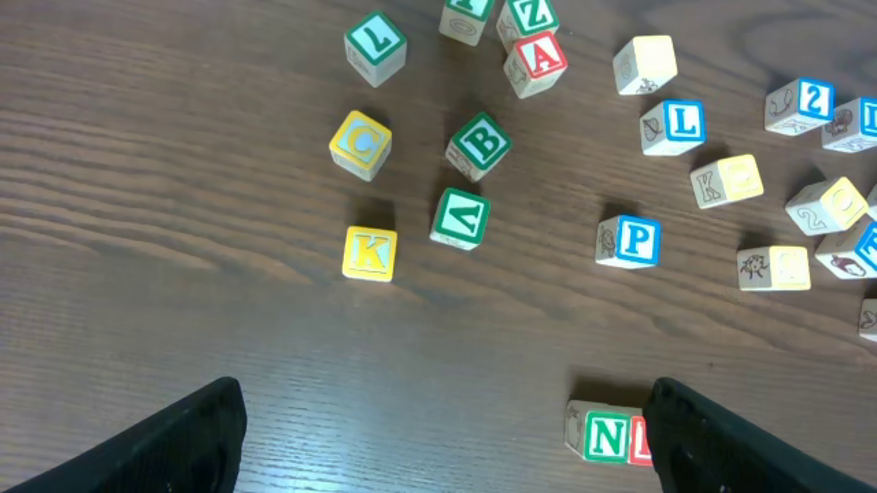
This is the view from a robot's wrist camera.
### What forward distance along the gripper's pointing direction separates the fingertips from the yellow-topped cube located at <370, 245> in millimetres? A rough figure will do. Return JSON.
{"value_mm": 171}

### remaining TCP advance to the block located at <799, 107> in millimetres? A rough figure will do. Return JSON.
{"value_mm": 265}

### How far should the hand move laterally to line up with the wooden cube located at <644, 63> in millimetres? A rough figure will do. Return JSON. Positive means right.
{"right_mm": 142}

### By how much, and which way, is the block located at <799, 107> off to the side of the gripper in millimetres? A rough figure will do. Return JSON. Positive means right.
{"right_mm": 263}

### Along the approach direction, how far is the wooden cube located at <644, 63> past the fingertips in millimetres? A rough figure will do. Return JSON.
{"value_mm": 265}

